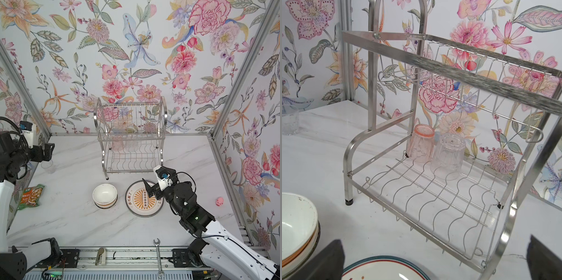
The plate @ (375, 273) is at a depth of thirty-one centimetres.
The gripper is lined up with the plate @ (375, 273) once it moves nine centimetres to the left and twenty-three centimetres down.
